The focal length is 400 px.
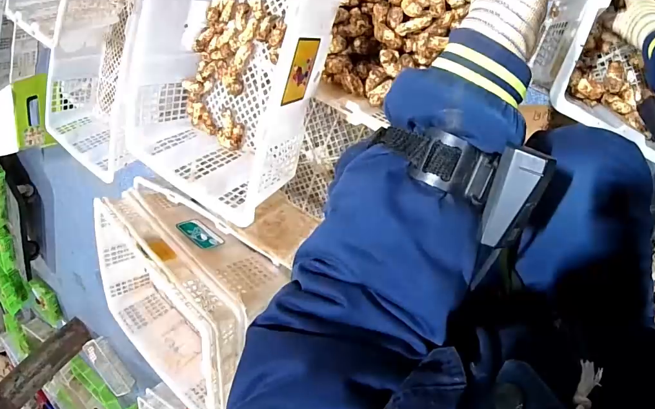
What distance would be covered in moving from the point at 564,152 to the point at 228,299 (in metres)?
0.61

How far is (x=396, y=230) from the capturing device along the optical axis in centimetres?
24.1

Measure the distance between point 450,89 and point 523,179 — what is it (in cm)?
7.1

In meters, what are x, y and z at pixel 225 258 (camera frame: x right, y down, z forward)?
(-0.224, 0.114, 0.828)

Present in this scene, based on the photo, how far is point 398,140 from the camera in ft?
0.85

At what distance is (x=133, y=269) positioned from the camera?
1.04 meters

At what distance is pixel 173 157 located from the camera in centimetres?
72.4

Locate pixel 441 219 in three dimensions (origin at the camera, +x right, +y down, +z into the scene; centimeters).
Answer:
(7.1, 0.9, 24.0)

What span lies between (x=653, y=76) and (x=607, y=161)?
5.03 inches

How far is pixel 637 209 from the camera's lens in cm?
31.3

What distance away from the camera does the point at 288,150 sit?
0.67 metres

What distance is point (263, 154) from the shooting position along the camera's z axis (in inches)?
21.80

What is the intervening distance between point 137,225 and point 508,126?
815mm

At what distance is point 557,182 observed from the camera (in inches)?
13.92

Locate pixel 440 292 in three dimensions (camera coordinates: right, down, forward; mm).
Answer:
(72, 59, 249)

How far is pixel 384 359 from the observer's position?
245 mm
